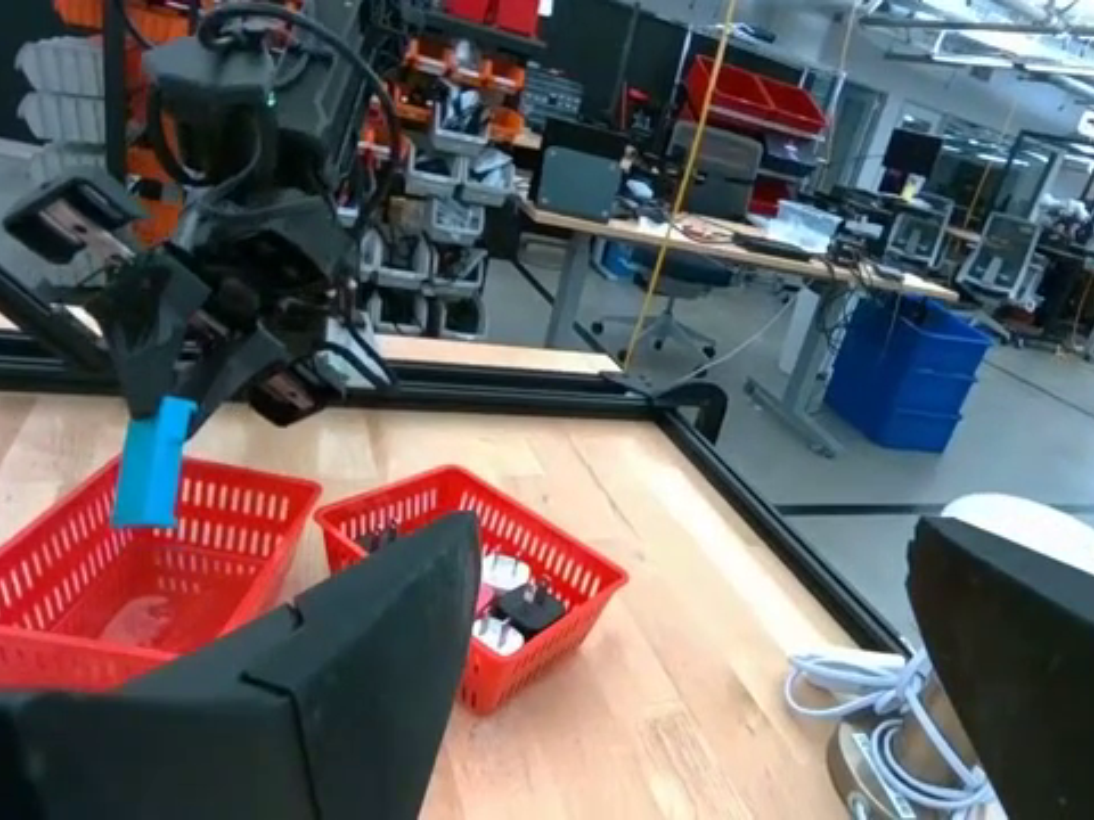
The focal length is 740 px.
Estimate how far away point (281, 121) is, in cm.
43.3
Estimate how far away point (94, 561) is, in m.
0.39
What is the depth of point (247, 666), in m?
0.06
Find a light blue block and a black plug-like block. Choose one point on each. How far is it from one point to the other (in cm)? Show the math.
Light blue block: at (151, 458), depth ≈ 34.1 cm
Black plug-like block: at (527, 604), depth ≈ 41.3 cm
Difference across the image ≈ 18.7 cm
Depth difference = 41.3 - 34.1 = 7.2 cm
Straight-line distance = √(difference across the image² + depth difference²) = √(18.7² + 7.2²) = 20.0 cm
